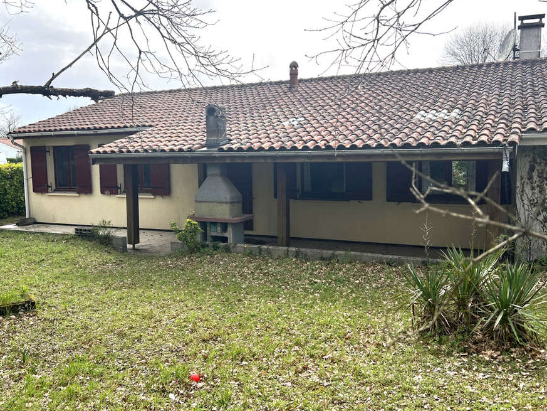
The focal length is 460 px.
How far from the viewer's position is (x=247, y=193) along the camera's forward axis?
11921 mm

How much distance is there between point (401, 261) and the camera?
883cm

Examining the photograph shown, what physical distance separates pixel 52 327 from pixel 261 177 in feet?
22.0

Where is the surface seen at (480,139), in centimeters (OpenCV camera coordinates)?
(339, -108, 747)

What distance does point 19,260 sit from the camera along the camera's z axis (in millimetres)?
9871

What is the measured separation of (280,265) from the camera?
358 inches

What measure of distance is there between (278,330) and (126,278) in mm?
3958

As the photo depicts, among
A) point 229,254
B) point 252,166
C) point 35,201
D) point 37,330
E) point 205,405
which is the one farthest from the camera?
point 35,201

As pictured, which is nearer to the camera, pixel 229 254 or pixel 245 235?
pixel 229 254

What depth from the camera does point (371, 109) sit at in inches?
414

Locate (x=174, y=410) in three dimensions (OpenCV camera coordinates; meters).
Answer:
(-0.85, 1.76, 3.96)

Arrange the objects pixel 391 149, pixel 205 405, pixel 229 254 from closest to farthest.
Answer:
pixel 205 405
pixel 391 149
pixel 229 254

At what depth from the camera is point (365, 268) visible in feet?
28.6

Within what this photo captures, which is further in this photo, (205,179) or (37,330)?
(205,179)

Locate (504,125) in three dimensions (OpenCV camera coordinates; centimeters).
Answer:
(406, -141, 802)

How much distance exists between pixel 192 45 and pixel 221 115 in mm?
5019

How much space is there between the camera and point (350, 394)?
4080 mm

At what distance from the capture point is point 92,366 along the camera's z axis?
15.9ft

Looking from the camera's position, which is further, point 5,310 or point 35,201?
point 35,201

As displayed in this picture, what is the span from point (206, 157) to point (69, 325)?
4.76 m

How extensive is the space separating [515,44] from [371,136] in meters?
8.32

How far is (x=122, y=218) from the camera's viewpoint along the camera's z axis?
45.2 ft

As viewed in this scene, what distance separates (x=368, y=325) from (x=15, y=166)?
15.9 m
